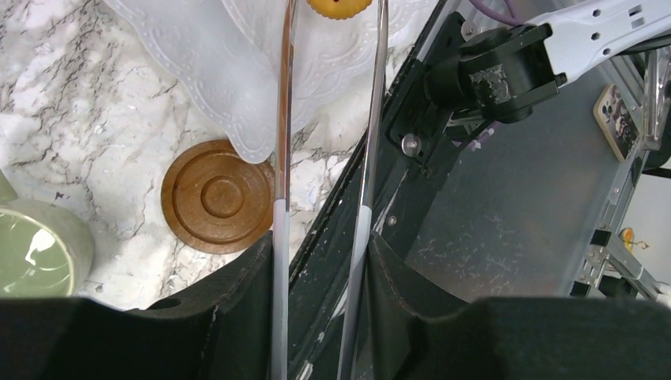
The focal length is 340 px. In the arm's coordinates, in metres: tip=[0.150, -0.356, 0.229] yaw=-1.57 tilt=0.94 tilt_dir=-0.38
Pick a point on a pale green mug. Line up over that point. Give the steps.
Pale green mug: at (32, 255)
Going straight down, the gripper lands at: (232, 208)
Error right in the picture: about -0.150 m
Error up in the picture: about -0.030 m
Picture right, in the arm's axes = (cos(yaw), sin(yaw)) = (cos(-1.57), sin(-1.57)) = (0.001, -1.000)
Picture up, in the arm's axes = (-sin(yaw), cos(yaw)) = (1.000, 0.001)
Move = error right * picture right + error up * picture up = -0.150 * (0.001, -1.000) + (-0.030) * (1.000, 0.001) = (-0.030, 0.150) m
Goal = tip + move = (0.150, -0.356) + (-0.030, 0.150) = (0.120, -0.206) m
Length of the move = sqrt((-0.030)^2 + 0.150^2) = 0.153 m
Lined up before moving (within 0.02 m)? 0.153 >= 0.02, so no
